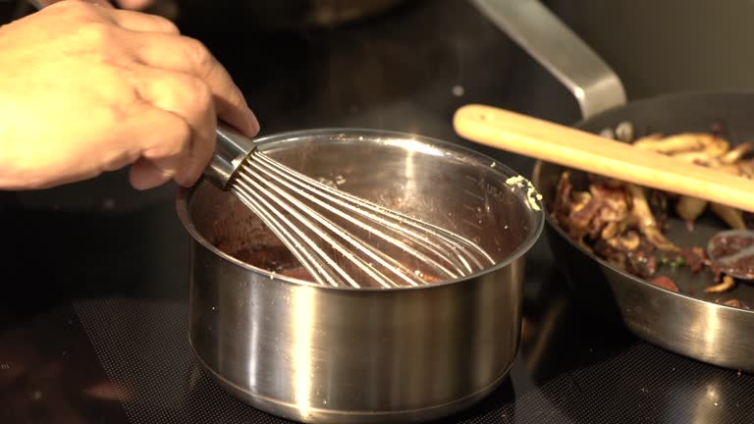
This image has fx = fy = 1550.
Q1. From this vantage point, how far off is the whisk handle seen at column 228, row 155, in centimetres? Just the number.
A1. 67.0

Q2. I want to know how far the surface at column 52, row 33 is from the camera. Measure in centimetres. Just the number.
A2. 63.7

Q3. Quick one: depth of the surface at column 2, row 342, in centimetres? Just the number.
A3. 73.9

